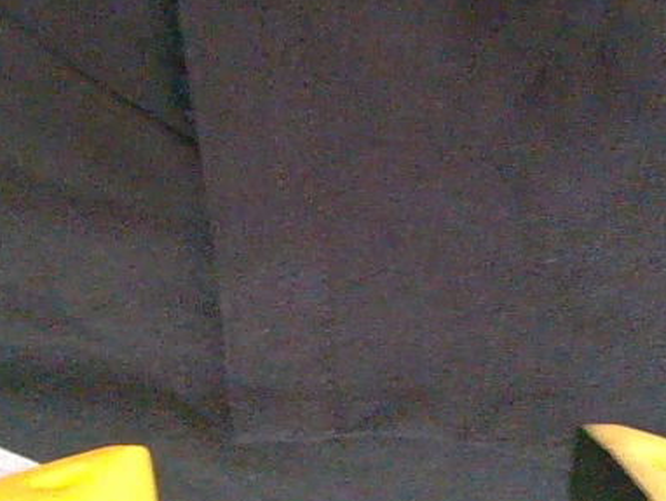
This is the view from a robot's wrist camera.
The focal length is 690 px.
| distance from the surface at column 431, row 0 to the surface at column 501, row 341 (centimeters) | 8.2 |
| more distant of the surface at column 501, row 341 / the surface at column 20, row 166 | surface at column 501, row 341 |
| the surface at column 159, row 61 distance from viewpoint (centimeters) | 12.5 |
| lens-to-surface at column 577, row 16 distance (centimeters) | 13.2 |
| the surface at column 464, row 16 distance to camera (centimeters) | 12.9 |
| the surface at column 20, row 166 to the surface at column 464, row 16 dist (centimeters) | 8.9 |
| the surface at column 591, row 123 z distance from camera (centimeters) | 14.3 |
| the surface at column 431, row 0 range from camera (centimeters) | 12.7 |
